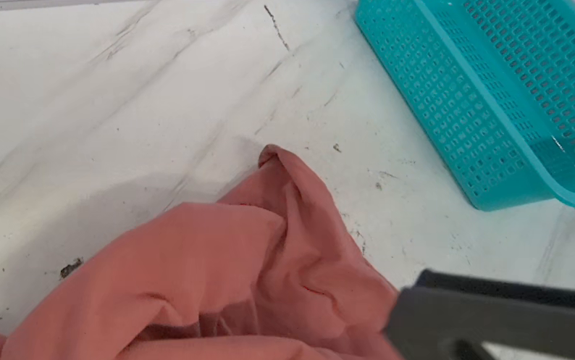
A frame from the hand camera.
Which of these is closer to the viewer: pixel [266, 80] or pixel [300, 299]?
Pixel [300, 299].

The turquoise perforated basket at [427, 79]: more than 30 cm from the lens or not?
Yes.

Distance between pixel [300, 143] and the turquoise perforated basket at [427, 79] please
16.8 cm.

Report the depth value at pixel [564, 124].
71.3 cm.

